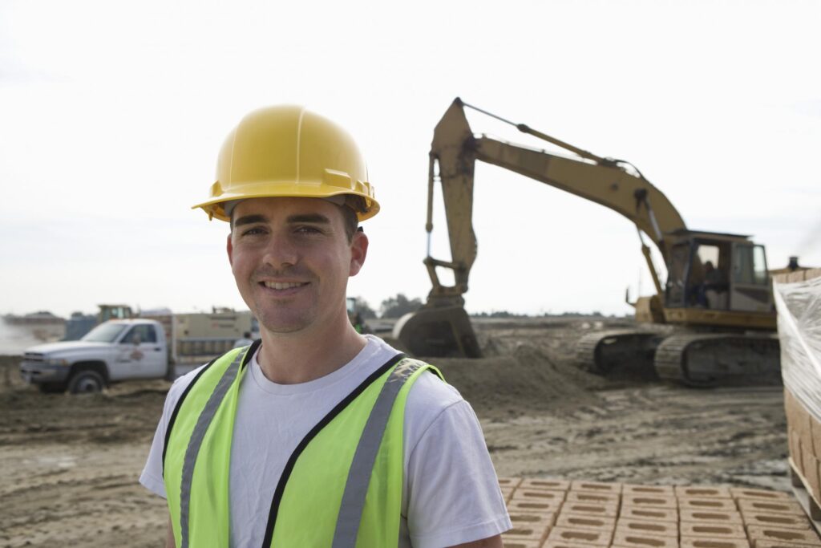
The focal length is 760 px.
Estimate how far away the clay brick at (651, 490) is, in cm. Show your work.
Edge pixels: (622, 489), (673, 491)
Real span ≈ 34.2 cm
Apparent span = √((673 - 622)² + (491 - 489)²) = 51 px
Distance = focal length · real span / apparent span = 760 · 34.2 / 51 = 509.6 cm
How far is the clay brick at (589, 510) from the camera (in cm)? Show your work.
Edge pixels: (561, 507), (617, 511)
Real span ≈ 33.3 cm
Apparent span = √((617 - 561)² + (511 - 507)²) = 56 px
Distance = focal length · real span / apparent span = 760 · 33.3 / 56 = 451.9 cm
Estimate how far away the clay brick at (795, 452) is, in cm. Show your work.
Edge pixels: (793, 429), (797, 468)
Real span ≈ 23.7 cm
Apparent span = √((797 - 793)² + (468 - 429)²) = 39 px
Distance = focal length · real span / apparent span = 760 · 23.7 / 39 = 461.8 cm
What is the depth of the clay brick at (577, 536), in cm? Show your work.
Edge pixels: (547, 537), (611, 537)
Real span ≈ 33.6 cm
Apparent span = 611 - 547 = 64 px
Distance = focal length · real span / apparent span = 760 · 33.6 / 64 = 399.0 cm
